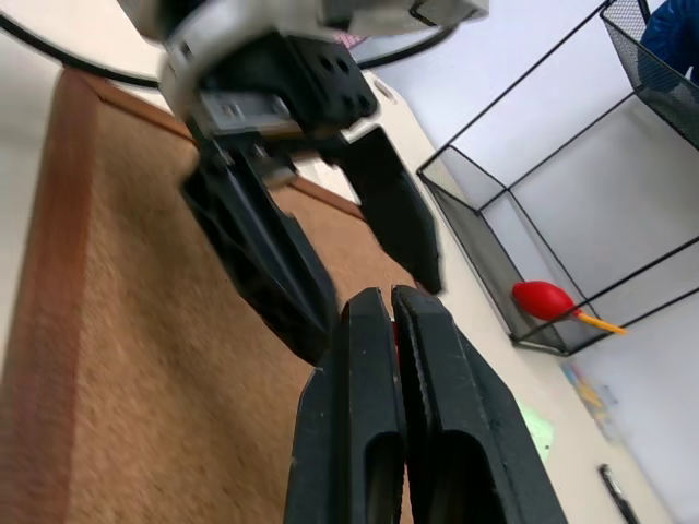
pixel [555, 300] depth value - 54.1 centimetres.
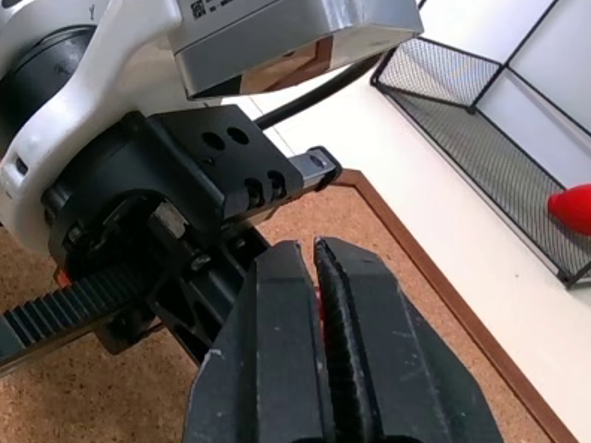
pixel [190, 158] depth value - 12.5 centimetres.
